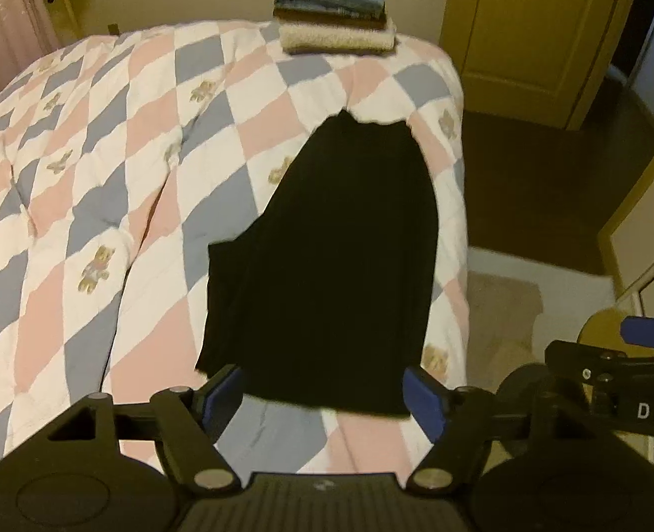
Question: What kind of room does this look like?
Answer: It looks like a bedroom.

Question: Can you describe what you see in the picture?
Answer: A black garment lies on a bed with a pink, grey and white diamond-patterned cover, with a stack of folded fabric at the far edge, a door in the background and your blue-tipped gripper in front.

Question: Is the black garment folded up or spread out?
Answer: It is spread out mostly flat.

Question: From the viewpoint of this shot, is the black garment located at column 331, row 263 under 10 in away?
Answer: no

